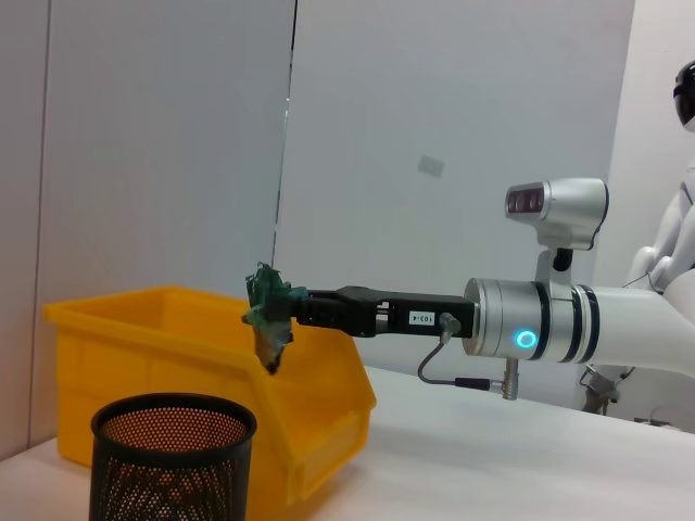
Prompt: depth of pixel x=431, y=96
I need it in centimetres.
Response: 80.8 centimetres

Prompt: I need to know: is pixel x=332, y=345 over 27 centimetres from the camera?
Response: yep

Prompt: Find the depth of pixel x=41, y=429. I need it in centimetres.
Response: 54.2 centimetres

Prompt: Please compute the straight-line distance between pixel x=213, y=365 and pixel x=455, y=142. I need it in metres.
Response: 0.484 metres

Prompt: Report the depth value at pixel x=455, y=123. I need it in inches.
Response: 31.6 inches

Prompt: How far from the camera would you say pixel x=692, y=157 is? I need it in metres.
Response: 2.115 metres

